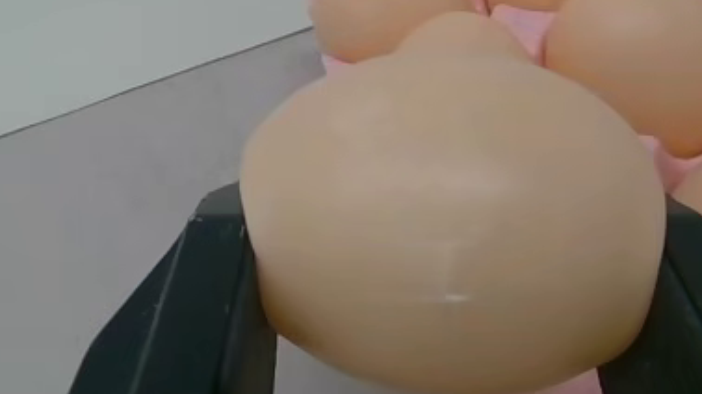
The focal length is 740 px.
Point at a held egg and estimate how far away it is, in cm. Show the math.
Location: (454, 222)
Opposite edges: (247, 226), (663, 226)
Apparent size = 663 - 247 = 416 px
True size ≈ 4.2 cm
Distance = focal length · true size / apparent size = 740 · 4.2 / 416 = 7.5 cm
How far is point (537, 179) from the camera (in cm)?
7.1
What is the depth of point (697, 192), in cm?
13.4
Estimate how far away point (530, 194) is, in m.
0.070
